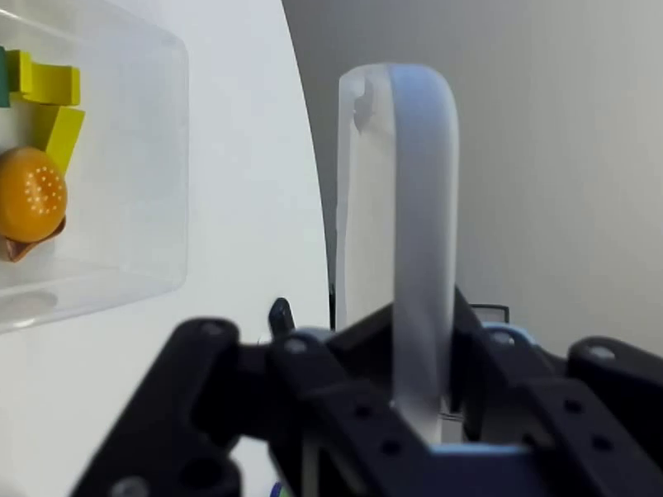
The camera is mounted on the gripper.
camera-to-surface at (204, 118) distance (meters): 0.74
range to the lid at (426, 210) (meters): 0.14
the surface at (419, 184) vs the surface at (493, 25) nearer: surface at (419, 184)
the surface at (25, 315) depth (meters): 0.48
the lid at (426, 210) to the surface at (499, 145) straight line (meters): 2.66
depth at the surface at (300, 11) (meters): 2.75
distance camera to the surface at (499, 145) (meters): 2.66
